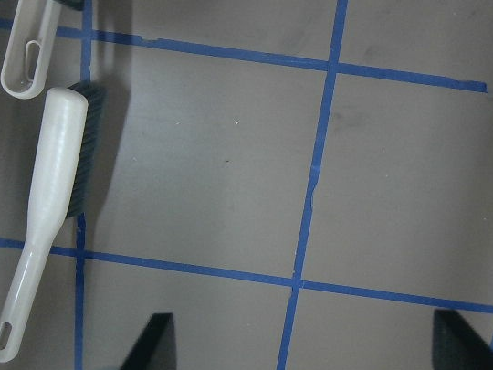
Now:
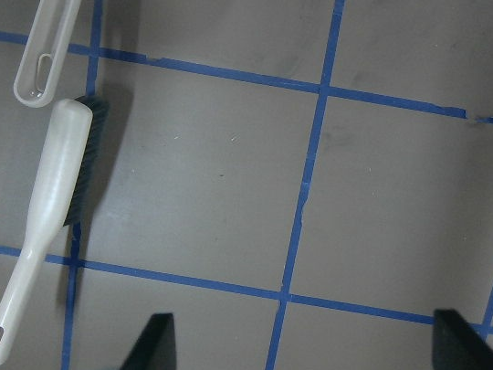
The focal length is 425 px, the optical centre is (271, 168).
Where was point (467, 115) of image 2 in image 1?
[488, 89]
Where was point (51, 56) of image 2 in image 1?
[39, 42]
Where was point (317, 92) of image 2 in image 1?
[325, 70]
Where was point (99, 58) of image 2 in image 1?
[93, 42]
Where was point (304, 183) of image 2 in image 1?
[314, 166]
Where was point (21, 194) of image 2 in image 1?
[21, 186]
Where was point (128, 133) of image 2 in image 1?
[127, 120]
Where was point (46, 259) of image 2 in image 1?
[51, 252]
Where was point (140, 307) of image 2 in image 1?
[149, 297]
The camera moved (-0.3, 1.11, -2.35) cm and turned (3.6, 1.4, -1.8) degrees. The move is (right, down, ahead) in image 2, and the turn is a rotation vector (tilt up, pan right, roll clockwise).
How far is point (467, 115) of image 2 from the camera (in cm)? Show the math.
In image 1: (488, 89)
Lens distortion: small
Without the rotation = (488, 89) rotated by (-3.6, -1.4, 1.8) degrees = (475, 124)
Disparity in y = 124 - 115 = 9 px, too small to triangulate
Depth: about 45.3 cm
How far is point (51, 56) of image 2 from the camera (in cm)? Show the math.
In image 1: (39, 42)
Lens distortion: small
Without the rotation = (39, 42) rotated by (-3.6, -1.4, 1.8) degrees = (33, 62)
Disparity in x = 33 - 51 = -18 px
Pixels from centre = 33 - 271 = -238 px
Depth = (focal length * move right - pixels from centre * move ahead) / disparity = (425 * (-0.3) - (-238) * (-2.35)) / (-18) = (-127.5 - 559.3) / (-18) = -686.8 / (-18) = 38.2 cm
